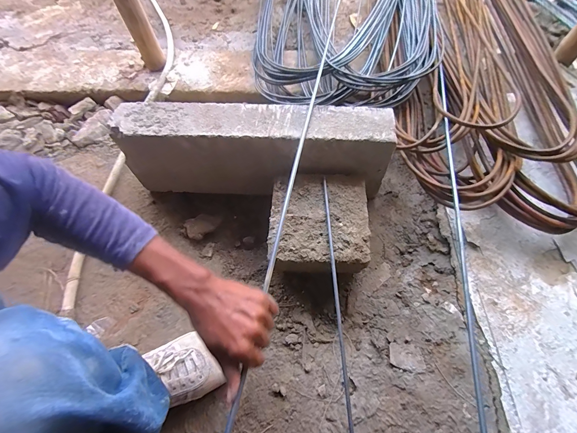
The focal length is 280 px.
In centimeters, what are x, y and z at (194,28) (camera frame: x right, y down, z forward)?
(-38.2, -76.9, 115.5)

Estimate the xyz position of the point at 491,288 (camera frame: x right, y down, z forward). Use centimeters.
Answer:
(41.8, 14.7, 56.8)

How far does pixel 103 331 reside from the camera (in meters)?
0.56

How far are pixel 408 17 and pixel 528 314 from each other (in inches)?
36.57

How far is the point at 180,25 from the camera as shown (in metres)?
1.18

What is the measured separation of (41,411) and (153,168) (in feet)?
1.98

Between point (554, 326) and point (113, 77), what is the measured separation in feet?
4.49

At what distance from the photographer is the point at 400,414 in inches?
19.44

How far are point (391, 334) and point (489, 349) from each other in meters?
0.17

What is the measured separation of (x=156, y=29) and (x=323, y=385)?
1.43 m

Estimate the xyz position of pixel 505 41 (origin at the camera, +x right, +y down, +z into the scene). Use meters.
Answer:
(0.754, -0.609, 0.962)

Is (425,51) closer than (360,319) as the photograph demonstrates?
No

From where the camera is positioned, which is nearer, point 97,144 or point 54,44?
point 97,144

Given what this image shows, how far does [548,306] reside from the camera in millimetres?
545

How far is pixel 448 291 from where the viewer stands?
58.1cm

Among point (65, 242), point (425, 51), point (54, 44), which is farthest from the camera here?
point (54, 44)

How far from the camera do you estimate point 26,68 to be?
1016mm

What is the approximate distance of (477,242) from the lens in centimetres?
61.1

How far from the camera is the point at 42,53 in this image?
1068 mm

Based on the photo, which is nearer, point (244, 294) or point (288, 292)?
point (244, 294)

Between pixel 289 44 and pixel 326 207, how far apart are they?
2.695 feet

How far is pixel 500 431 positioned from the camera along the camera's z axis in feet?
1.50

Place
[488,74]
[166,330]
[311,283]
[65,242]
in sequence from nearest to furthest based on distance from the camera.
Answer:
[65,242], [166,330], [311,283], [488,74]
